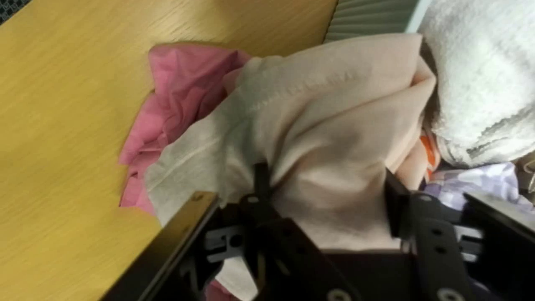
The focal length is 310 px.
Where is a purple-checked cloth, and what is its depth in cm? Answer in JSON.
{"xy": [491, 179], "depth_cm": 20.7}
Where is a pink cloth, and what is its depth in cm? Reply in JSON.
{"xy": [195, 70], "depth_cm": 28.5}
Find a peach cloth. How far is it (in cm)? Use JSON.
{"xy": [318, 114], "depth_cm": 14.6}
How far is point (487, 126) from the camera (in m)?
0.194
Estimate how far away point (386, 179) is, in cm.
13.6
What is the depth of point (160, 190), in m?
0.200
